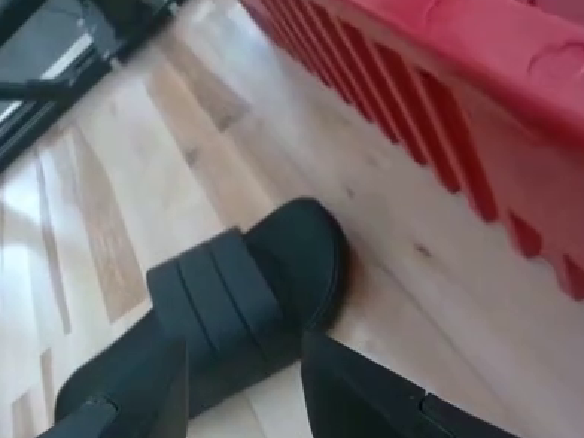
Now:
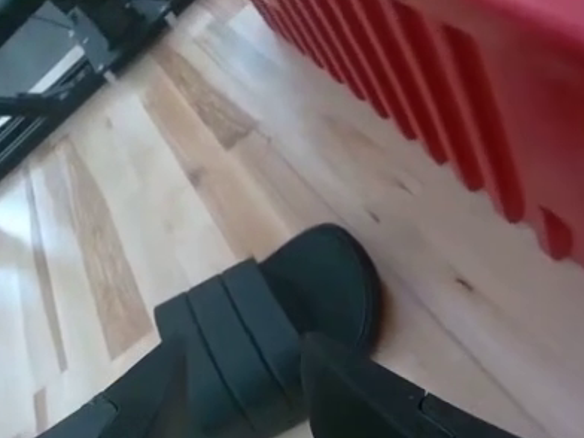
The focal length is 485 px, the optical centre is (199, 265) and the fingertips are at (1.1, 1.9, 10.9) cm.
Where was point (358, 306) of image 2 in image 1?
[327, 269]
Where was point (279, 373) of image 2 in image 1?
[256, 331]
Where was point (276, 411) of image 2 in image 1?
[252, 363]
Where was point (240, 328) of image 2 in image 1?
[223, 291]
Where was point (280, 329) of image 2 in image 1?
[259, 292]
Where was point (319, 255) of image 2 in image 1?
[297, 226]
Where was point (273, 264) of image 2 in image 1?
[255, 234]
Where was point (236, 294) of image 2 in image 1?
[221, 262]
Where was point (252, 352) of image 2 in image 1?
[233, 312]
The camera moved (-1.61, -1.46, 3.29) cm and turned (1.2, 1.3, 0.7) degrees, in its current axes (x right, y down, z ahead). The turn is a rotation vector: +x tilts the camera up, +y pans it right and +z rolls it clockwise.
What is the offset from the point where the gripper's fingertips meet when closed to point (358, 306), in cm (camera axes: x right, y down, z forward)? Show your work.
Match in image 1: (327, 269)
Lens distortion: small
With the camera's turn undone = (327, 269) rotated by (-1.2, -1.3, -0.7) degrees = (315, 278)
Parallax in x = 315 - 358 = -43 px
Pixels from centre = 315 - 199 = 116 px
Depth = (focal length * move right - pixels from centre * move ahead) / parallax = (485 * (-1.61) - 116 * 3.29) / (-43) = (-780.85 - 381.64) / (-43) = -1162.49 / (-43) = 27.0 cm
Right of the camera = (x - centre x) * depth / focal length = (358 - 199) * 27.0 / 485 = 8.9 cm
Down from the camera = (y - centre y) * depth / focal length = (306 - 265) * 27.0 / 485 = 2.3 cm
Offset = (right, down, depth) - fingertips = (8.9, 2.3, 27.0) - (1.1, 1.9, 10.9) = (7.8, 0.4, 16.1) cm
Is that point where the fingertips would close? no
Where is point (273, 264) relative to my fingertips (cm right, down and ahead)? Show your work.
Match in image 1: (255, 234)
Lens distortion: small
With the camera's turn undone = (255, 234) rotated by (-1.2, -1.3, -0.7) degrees = (243, 244)
Parallax in x = 243 - 273 = -30 px
Pixels from centre = 243 - 199 = 44 px
Depth = (focal length * move right - pixels from centre * move ahead) / parallax = (485 * (-1.61) - 44 * 3.29) / (-30) = (-780.85 - 144.76) / (-30) = -925.61 / (-30) = 30.9 cm
Right of the camera = (x - centre x) * depth / focal length = (273 - 199) * 30.9 / 485 = 4.7 cm
Down from the camera = (y - centre y) * depth / focal length = (264 - 265) * 30.9 / 485 = -0.1 cm
Offset = (right, down, depth) - fingertips = (4.7, -0.1, 30.9) - (1.1, 1.9, 10.9) = (3.6, -2.0, 20.0) cm
Is that point where the fingertips would close? no
